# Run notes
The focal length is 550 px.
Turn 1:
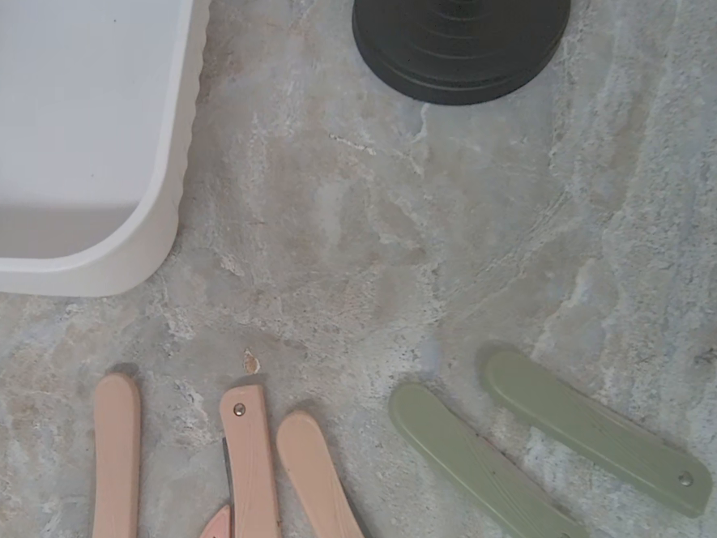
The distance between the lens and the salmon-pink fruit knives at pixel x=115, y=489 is 23.8 cm.
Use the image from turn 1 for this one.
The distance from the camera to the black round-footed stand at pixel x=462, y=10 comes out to 33.0 cm.
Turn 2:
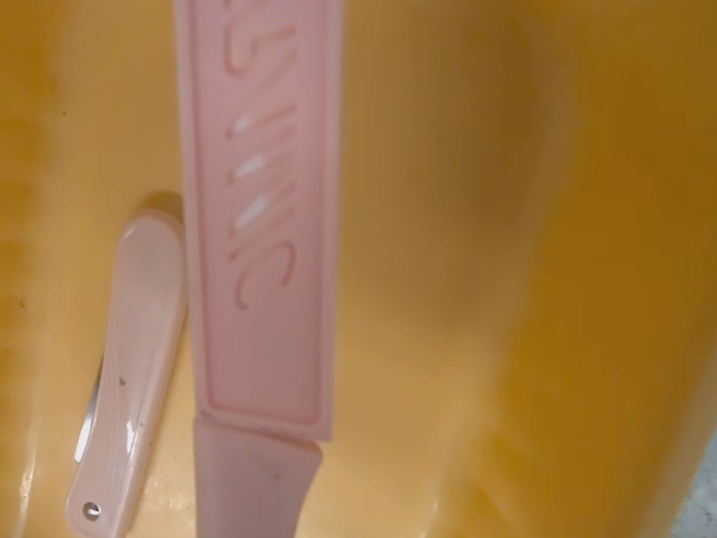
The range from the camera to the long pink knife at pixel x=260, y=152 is 6.7 cm.
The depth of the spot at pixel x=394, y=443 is 16.8 cm.
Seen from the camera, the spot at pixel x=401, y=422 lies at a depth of 16.8 cm.
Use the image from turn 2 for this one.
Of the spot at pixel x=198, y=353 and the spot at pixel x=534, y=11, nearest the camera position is the spot at pixel x=198, y=353.
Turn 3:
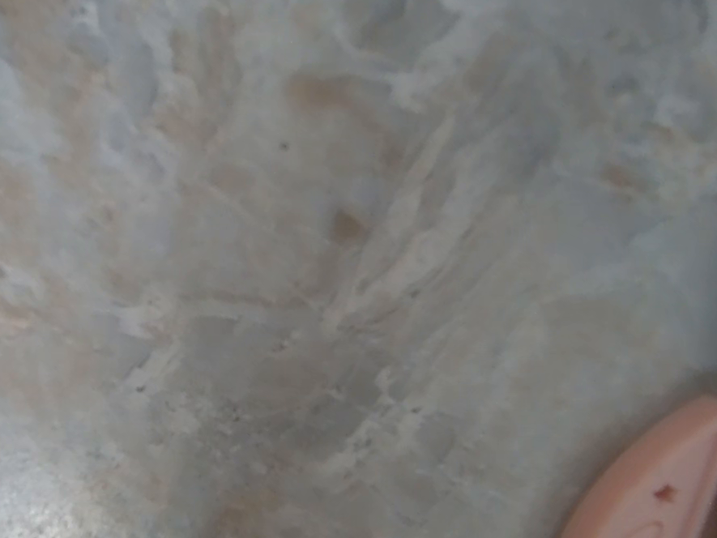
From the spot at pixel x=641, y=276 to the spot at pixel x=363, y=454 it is 4.9 cm.
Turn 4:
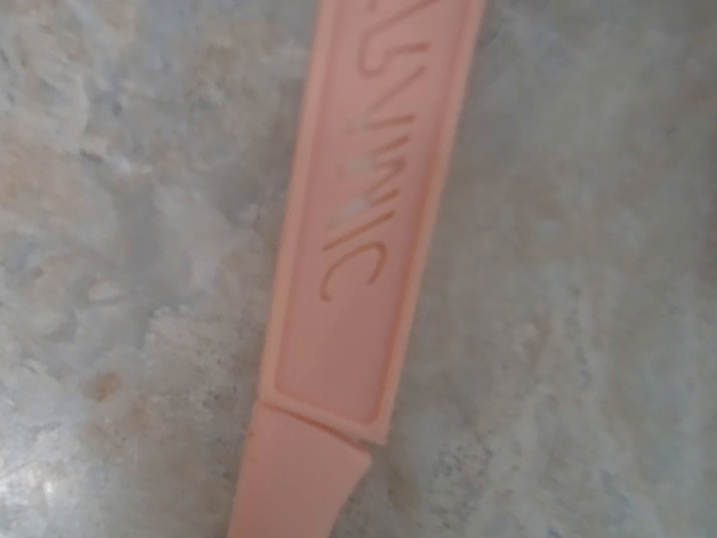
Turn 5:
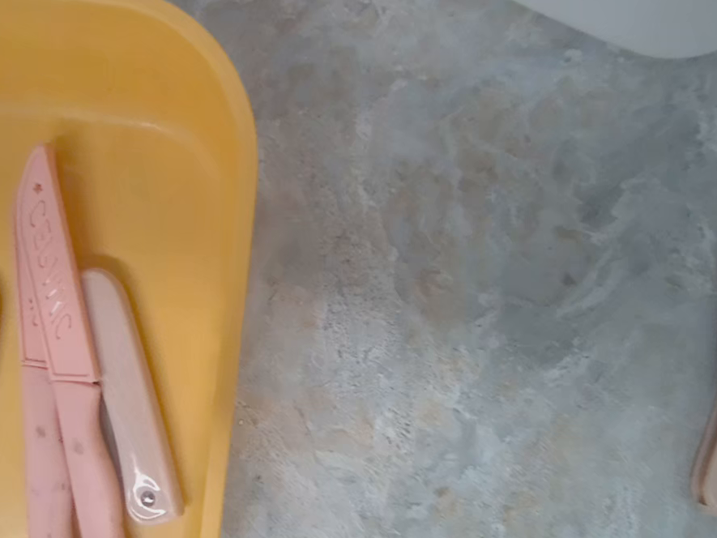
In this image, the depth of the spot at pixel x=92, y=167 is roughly 21.7 cm.
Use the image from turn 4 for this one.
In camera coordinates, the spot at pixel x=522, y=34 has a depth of 7.9 cm.
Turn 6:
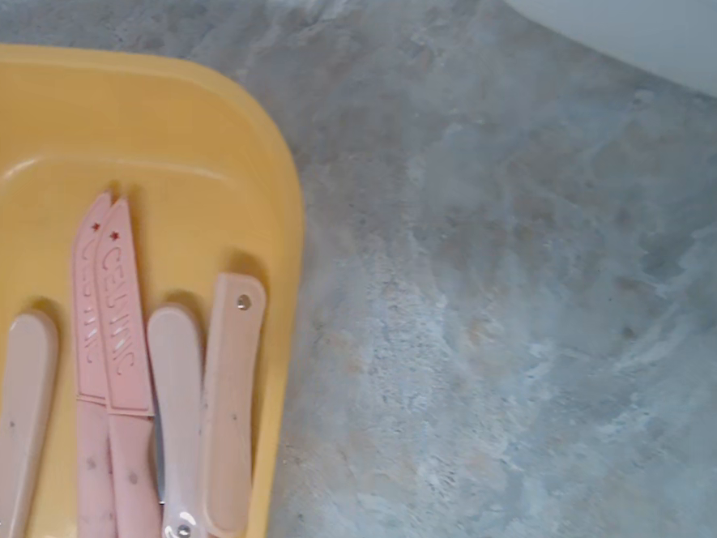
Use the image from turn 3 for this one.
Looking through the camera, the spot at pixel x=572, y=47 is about 8.5 cm away.
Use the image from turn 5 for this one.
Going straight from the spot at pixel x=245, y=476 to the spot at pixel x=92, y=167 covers 13.7 cm.
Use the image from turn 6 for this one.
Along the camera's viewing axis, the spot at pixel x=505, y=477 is 23.1 cm out.
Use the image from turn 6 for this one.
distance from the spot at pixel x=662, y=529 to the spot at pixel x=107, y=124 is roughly 26.3 cm
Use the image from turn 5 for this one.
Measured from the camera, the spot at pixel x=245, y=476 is 21.7 cm away.
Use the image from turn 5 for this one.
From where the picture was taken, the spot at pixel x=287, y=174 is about 23.2 cm away.
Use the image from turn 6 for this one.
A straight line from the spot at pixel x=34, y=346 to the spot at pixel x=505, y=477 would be 20.6 cm long.
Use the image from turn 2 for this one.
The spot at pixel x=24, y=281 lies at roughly 15.4 cm from the camera.
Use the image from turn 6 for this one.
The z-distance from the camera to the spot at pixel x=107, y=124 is 20.7 cm.
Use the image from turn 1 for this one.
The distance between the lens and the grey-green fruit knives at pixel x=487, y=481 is 24.9 cm.
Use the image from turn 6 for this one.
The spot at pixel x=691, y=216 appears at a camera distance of 24.1 cm.
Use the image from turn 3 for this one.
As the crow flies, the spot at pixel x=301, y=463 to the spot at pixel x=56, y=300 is 4.6 cm.
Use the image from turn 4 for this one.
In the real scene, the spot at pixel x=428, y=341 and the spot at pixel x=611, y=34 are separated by 4.4 cm, point to point.
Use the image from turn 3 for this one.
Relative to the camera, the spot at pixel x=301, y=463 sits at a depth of 8.7 cm.
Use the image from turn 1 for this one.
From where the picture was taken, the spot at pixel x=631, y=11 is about 35.8 cm away.
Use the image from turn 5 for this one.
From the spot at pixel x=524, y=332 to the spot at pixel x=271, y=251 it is 10.7 cm.
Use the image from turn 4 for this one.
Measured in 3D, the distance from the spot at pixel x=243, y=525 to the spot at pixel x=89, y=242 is 4.7 cm.
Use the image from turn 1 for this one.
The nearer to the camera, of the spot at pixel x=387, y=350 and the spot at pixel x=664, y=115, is the spot at pixel x=387, y=350.
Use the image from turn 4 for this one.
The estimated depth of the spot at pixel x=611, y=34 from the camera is 8.2 cm.
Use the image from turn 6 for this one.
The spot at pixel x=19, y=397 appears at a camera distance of 21.4 cm.
